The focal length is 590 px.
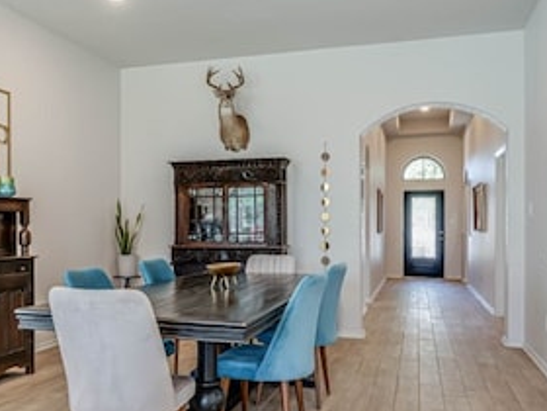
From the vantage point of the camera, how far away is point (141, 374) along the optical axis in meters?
2.17

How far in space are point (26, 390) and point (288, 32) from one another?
380 cm

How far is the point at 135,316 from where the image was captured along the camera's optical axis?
83.0 inches

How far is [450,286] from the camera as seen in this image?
36.3 feet

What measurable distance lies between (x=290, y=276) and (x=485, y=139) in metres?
5.26

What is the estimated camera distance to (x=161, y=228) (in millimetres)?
6438

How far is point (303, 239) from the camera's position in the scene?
241 inches

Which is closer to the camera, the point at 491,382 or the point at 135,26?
the point at 491,382

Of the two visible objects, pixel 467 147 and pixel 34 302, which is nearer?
pixel 34 302

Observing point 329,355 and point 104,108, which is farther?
point 104,108

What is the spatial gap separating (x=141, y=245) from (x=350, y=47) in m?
3.04

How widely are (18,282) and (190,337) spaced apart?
7.88ft

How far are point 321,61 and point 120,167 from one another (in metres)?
2.48

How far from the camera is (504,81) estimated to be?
226 inches

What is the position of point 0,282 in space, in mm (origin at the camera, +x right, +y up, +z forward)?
(-1938, -552, 4043)

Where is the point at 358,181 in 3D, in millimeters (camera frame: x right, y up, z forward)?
(843, 232, 6046)

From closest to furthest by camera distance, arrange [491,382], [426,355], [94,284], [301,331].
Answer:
[301,331] → [94,284] → [491,382] → [426,355]

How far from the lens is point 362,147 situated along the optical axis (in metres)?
6.27

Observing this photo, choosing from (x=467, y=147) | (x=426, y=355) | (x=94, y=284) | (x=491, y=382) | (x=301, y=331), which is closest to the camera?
(x=301, y=331)

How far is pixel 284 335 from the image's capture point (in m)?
2.81

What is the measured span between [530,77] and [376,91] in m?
1.38

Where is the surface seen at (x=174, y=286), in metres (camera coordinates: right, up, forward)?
(-0.63, -0.52, 3.68)

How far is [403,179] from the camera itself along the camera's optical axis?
506 inches
